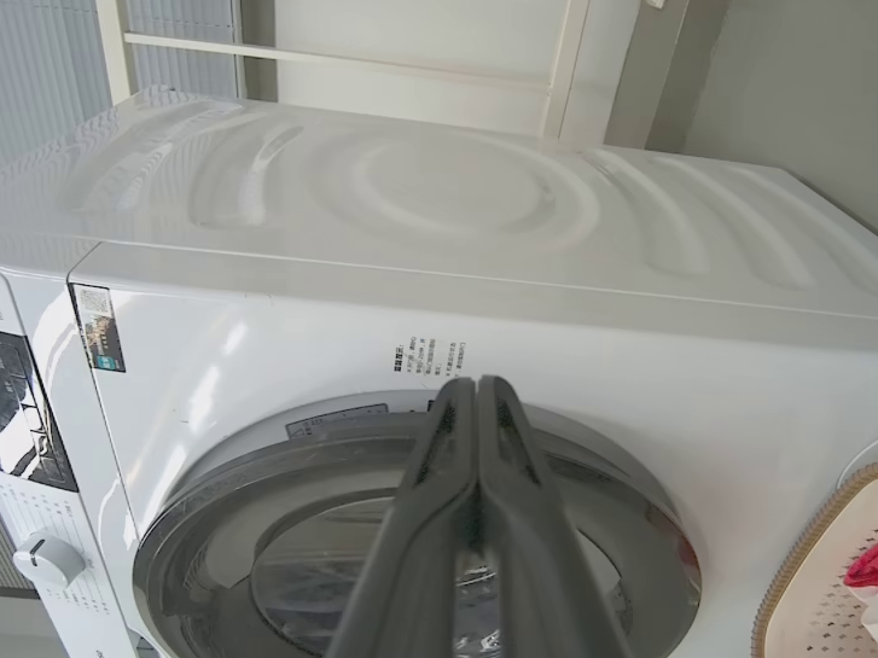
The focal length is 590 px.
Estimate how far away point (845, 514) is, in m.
0.47
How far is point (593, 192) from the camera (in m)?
0.56
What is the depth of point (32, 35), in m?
1.08
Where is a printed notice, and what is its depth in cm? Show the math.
Pixel: (429, 355)
Edges: (394, 354), (465, 358)
Span in pixels = √((465 − 394)² + (358 − 354)²) = 71 px
Actual span ≈ 5.1 cm
Depth = focal length × actual span / span in pixels = 590 × 5.1 / 71 = 42.4 cm
